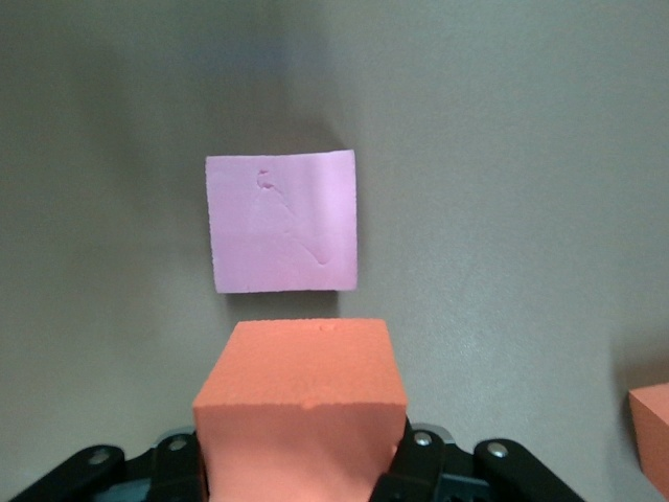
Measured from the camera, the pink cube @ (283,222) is 176 millimeters away.
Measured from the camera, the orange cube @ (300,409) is 112 millimeters away.
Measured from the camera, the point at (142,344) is 254 millimeters away.
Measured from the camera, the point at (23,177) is 238 millimeters away.
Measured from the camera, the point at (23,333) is 257 millimeters away.
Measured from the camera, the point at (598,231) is 225 millimeters away.
